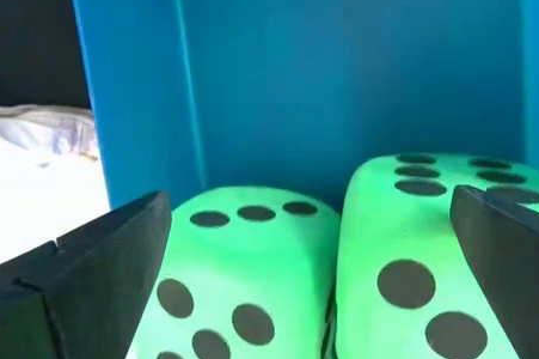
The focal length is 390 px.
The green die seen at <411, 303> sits 4.3cm from the gripper's fingertips.
